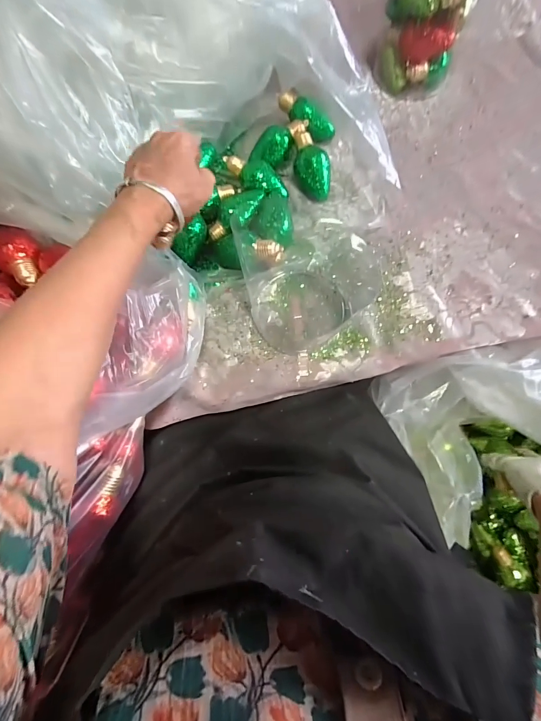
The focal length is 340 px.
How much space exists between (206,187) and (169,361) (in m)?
0.177

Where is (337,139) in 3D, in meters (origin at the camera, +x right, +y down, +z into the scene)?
(0.105, -0.349, 0.539)

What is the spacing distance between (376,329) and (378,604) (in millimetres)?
344

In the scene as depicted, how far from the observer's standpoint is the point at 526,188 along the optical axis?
1.688 feet

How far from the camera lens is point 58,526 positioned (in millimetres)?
185

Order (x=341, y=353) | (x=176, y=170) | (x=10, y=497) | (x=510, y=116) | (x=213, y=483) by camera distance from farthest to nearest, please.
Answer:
(x=510, y=116) → (x=341, y=353) → (x=213, y=483) → (x=176, y=170) → (x=10, y=497)

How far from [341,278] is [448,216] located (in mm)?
191

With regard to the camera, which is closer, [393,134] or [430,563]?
[430,563]

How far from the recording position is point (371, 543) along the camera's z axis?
19.9 cm

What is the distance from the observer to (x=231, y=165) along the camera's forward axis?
497mm

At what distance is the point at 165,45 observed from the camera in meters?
0.398

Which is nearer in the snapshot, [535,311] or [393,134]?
[535,311]

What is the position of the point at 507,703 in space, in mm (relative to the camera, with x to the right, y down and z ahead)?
(99, 144, 143)

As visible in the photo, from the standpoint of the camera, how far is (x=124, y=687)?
0.143 m

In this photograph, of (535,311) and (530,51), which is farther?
(530,51)

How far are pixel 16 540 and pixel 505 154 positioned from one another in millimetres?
737

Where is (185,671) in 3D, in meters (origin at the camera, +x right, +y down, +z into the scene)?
(-0.037, 0.135, 0.149)

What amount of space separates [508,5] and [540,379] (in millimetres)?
706

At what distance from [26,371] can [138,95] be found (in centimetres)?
37.6

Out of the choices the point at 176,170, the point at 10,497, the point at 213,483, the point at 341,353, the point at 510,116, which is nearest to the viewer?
the point at 10,497

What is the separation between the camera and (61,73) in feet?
1.048

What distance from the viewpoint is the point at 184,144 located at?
31.6 cm

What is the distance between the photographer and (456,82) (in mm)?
576
